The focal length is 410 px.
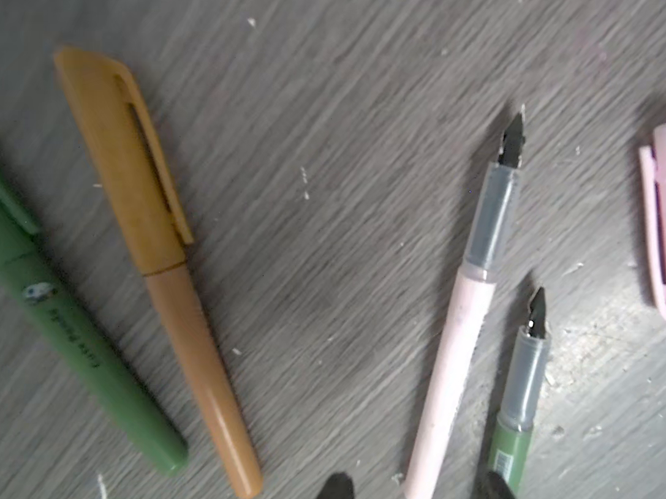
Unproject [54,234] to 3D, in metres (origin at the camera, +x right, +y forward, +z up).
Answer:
(-0.086, 0.150, 0.004)

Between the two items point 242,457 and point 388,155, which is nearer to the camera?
point 388,155

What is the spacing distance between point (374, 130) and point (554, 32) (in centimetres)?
5.4

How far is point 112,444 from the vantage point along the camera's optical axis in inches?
6.56

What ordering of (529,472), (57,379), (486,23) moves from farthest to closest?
(57,379) → (529,472) → (486,23)

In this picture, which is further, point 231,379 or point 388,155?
point 231,379

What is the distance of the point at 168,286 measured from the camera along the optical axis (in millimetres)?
134

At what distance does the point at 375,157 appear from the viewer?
121 mm

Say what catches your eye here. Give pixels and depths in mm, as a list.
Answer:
- capped green pen (0, 256): 143 mm
- uncapped green pen (514, 416): 119 mm
- orange-brown pen (170, 296): 135 mm
- pink pen (450, 373): 121 mm

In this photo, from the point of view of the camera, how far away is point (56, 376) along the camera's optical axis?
16.4cm

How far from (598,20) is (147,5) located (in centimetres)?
12.2

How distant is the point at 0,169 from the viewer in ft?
0.489

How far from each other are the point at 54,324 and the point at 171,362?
0.035 meters

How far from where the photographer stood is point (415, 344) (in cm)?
13.2

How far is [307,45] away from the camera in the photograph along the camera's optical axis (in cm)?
11.9

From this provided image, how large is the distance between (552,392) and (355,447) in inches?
2.81

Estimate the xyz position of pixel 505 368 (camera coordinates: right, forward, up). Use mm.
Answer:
(57, 126, -37)

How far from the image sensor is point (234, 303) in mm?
142
